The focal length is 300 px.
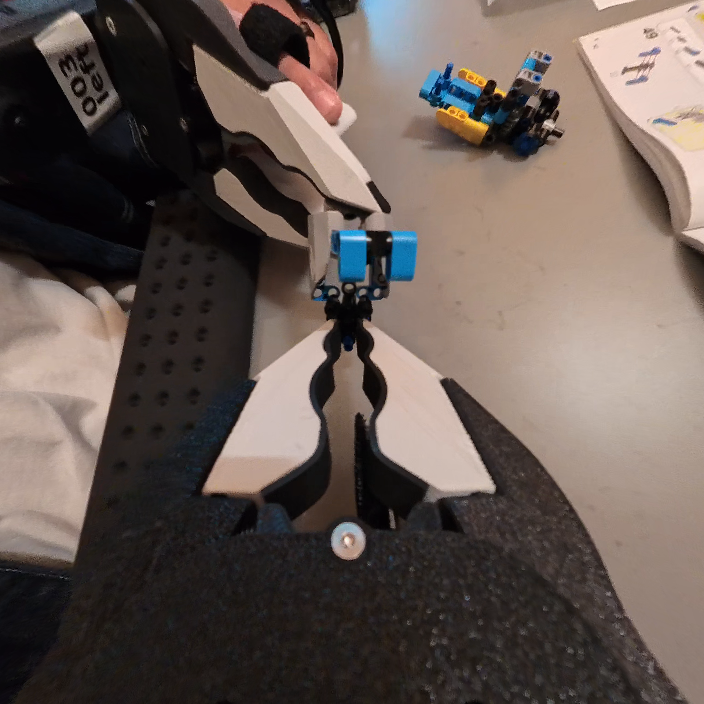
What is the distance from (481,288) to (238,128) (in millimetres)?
160

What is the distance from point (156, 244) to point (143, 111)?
0.099m

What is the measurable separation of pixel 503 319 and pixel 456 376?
4.7 centimetres

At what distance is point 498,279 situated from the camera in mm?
193

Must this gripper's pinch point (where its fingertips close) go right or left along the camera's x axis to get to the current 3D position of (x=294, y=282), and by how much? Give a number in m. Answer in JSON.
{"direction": "left", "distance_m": 0.043}

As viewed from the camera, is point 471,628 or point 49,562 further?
point 49,562

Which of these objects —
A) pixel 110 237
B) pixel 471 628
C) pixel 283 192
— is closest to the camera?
pixel 471 628

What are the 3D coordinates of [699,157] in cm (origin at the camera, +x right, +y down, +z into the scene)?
(19.7, -11.0, 16.7)

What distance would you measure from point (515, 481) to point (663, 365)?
0.164m

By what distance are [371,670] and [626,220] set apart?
0.257 m

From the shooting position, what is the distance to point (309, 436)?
7.6cm

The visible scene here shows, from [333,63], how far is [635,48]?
0.740 feet

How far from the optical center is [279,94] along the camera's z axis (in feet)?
0.381

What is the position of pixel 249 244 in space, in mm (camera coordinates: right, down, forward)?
(-80, -84, 231)

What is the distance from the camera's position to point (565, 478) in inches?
6.08

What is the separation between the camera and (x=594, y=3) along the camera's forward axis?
0.788 ft

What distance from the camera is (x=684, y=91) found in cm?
19.5

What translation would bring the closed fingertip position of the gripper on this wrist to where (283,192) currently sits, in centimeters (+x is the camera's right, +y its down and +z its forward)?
(-4.0, -8.0, 2.3)

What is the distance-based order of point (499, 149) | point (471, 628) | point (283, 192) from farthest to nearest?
1. point (499, 149)
2. point (283, 192)
3. point (471, 628)

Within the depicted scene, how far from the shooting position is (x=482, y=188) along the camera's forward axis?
0.704 feet

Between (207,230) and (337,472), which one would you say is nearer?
(337,472)

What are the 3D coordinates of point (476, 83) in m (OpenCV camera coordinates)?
(0.091, -0.196, 0.216)

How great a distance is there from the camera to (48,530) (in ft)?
0.609

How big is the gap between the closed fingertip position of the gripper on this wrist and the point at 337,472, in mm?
92

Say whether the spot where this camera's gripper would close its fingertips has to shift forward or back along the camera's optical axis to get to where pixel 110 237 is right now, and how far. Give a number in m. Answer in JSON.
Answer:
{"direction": "forward", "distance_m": 0.131}

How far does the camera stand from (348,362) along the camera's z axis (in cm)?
19.8
